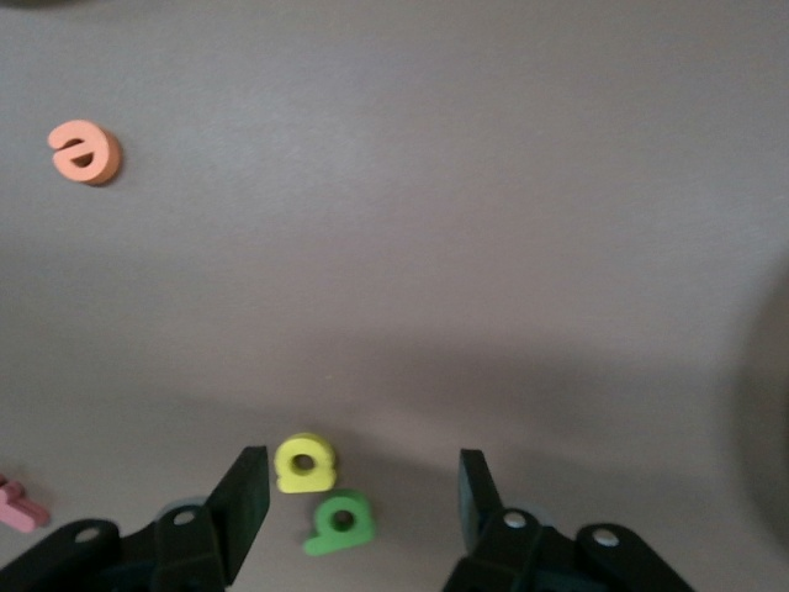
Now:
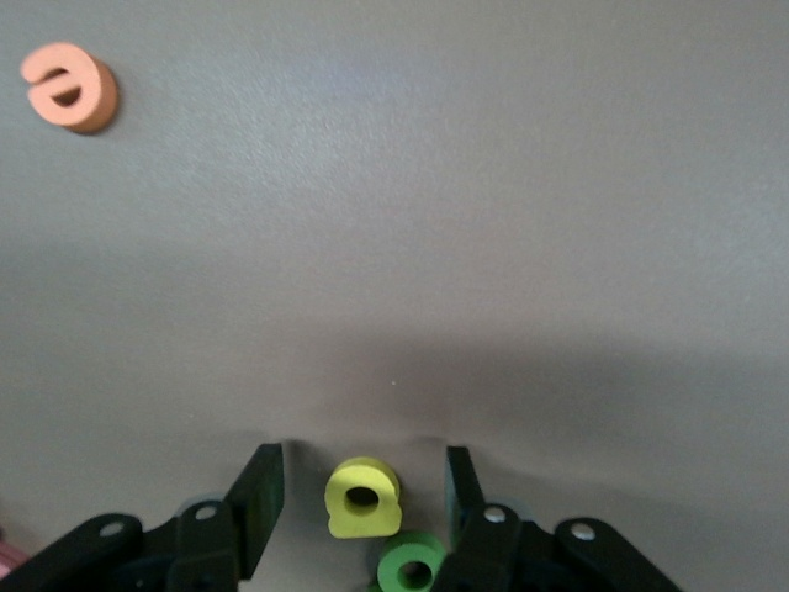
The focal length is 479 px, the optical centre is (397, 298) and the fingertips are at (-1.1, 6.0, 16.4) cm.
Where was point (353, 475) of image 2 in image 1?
[298, 445]
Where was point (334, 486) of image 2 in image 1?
[283, 453]
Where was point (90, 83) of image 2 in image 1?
[100, 149]
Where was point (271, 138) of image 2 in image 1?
[258, 173]
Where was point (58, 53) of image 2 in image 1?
[76, 127]
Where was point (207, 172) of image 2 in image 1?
[196, 206]
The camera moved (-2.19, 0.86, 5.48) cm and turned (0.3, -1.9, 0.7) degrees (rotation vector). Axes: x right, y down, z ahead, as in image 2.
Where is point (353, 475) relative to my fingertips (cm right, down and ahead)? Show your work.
Match in image 1: (298, 445)
Lens distortion: small
Corrected for the turn = (298, 445) rotated by (-0.3, 1.9, -0.7) degrees = (316, 448)
Parallax in x = 316 − 353 = -37 px
Pixels from centre = 316 − 397 = -81 px
Depth = (focal length × move right − pixels from centre × move ahead) / parallax = (479 × (-2.19) − (-81) × 5.48) / (-37) = (-1049.01 − (-443.88)) / (-37) = -605.13 / (-37) = 16.4 cm
Right of the camera = (x − centre x) × depth / focal length = (353 − 397) × 16.4 / 479 = -1.5 cm
Down from the camera = (y − centre y) × depth / focal length = (475 − 298) × 16.4 / 479 = 6.1 cm
Offset = (right, down, depth) − fingertips = (-1.5, 6.1, 16.4) − (-1.1, 6.0, 16.4) = (-0.4, 0.1, 0.0) cm
Between the fingers? yes
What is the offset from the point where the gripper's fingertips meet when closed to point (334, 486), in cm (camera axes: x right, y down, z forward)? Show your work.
Match in image 1: (283, 453)
Lens distortion: small
Corrected for the turn = (283, 453) rotated by (-0.3, 1.9, -0.7) degrees = (301, 456)
Parallax in x = 301 − 334 = -33 px
Pixels from centre = 301 − 397 = -96 px
Depth = (focal length × move right − pixels from centre × move ahead) / parallax = (479 × (-2.19) − (-96) × 5.48) / (-33) = (-1049.01 − (-526.08)) / (-33) = -522.93 / (-33) = 15.8 cm
Right of the camera = (x − centre x) × depth / focal length = (334 − 397) × 15.8 / 479 = -2.1 cm
Down from the camera = (y − centre y) × depth / focal length = (486 − 298) × 15.8 / 479 = 6.2 cm
Offset = (right, down, depth) − fingertips = (-2.1, 6.2, 15.8) − (-1.1, 6.0, 16.4) = (-1.0, 0.2, -0.6) cm
Between the fingers? yes
